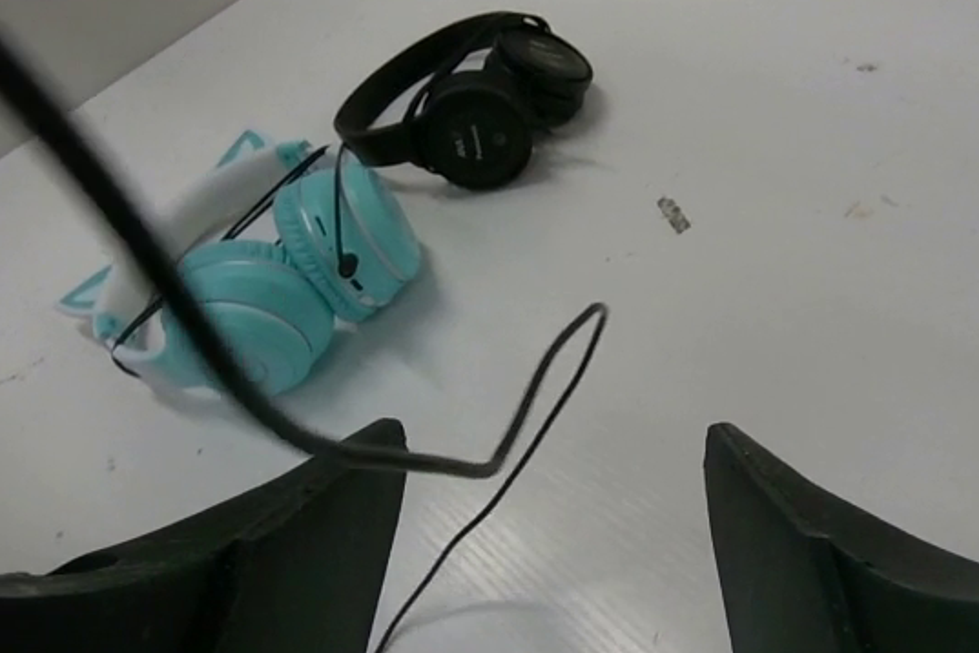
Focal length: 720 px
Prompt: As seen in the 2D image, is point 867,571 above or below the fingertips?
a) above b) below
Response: b) below

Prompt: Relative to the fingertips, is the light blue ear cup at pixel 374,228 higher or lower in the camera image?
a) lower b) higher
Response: b) higher

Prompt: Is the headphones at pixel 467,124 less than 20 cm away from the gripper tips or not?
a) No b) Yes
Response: a) No

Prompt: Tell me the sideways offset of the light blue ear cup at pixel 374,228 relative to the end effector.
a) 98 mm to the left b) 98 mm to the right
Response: a) 98 mm to the left

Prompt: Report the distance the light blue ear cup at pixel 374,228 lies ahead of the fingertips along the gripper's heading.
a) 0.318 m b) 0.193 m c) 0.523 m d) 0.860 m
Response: b) 0.193 m

